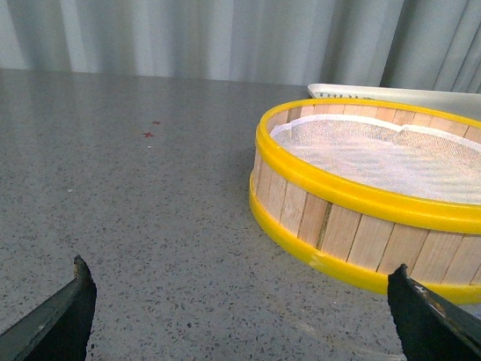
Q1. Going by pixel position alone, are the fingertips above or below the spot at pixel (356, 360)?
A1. above

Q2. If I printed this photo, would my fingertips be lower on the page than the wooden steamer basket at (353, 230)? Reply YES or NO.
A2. YES

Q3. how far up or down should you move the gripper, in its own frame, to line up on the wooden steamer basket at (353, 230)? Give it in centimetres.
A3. 4.4 down

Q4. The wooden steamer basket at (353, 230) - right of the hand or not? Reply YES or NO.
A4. YES

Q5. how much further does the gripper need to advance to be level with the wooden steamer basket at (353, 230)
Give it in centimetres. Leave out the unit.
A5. 9.6

